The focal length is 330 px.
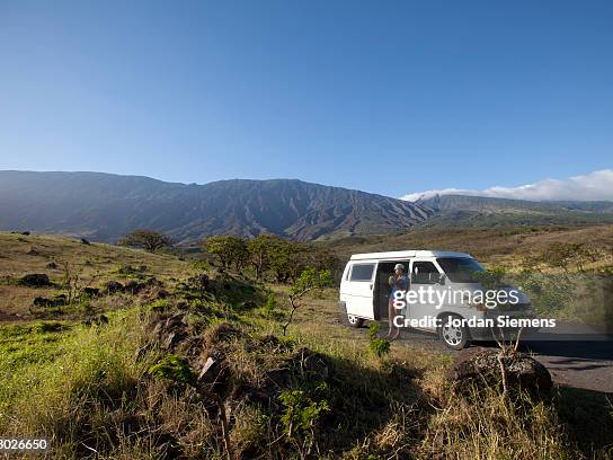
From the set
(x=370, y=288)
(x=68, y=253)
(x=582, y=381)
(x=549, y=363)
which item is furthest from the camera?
(x=68, y=253)

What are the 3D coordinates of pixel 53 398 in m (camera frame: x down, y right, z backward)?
(1.88, -2.80, -3.80)

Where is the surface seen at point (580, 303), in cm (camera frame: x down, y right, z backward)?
(254, 939, -1110)

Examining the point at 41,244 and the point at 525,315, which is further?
the point at 41,244

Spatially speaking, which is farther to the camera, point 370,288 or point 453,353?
point 370,288

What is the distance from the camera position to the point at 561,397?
4303mm

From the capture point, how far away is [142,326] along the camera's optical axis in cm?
561

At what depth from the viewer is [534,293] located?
11.9m

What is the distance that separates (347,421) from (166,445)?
6.62 feet

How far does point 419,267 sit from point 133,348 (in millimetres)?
6485

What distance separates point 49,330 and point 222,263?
104ft

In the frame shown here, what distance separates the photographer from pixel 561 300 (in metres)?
11.6

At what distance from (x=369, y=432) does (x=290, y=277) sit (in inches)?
1261

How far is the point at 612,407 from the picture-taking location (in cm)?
386

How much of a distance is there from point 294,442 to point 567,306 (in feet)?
40.3

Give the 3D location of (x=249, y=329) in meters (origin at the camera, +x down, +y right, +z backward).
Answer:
(1.89, -1.06, -6.33)

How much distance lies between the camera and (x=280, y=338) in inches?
218

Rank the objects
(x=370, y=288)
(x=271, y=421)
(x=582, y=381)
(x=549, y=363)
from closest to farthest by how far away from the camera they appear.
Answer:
(x=271, y=421) < (x=582, y=381) < (x=549, y=363) < (x=370, y=288)

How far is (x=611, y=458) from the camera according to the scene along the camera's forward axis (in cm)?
344

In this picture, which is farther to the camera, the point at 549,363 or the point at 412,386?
the point at 549,363

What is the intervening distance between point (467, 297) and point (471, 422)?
3.86 m

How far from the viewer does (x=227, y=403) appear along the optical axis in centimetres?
398

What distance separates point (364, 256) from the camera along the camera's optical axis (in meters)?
10.5
